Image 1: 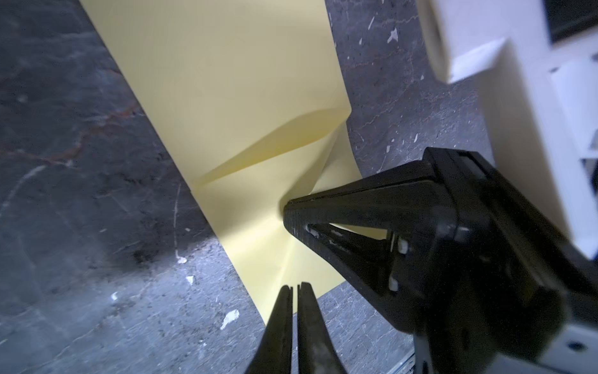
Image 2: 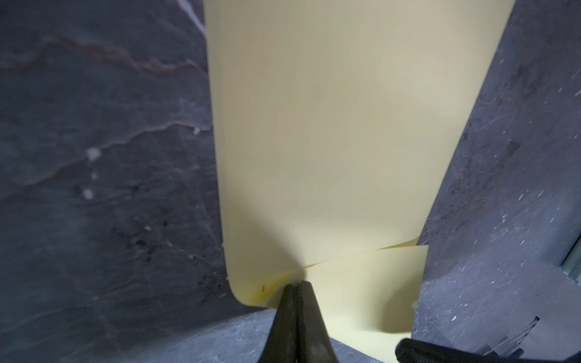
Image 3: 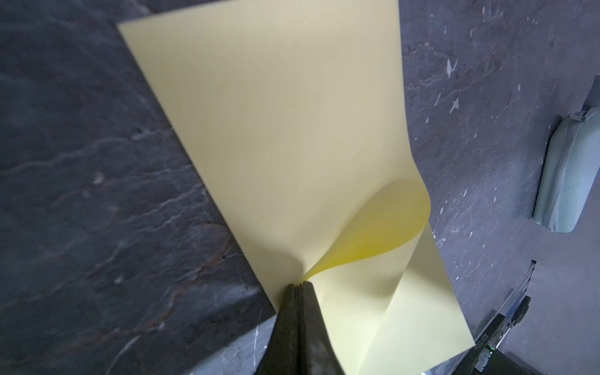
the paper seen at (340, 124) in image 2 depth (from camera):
3 inches
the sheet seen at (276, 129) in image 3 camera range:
3 inches
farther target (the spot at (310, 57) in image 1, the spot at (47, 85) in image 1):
The spot at (310, 57) in image 1
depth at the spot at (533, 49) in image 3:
7 inches
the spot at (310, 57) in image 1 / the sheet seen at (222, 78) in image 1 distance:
2 inches
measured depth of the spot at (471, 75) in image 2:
3 inches
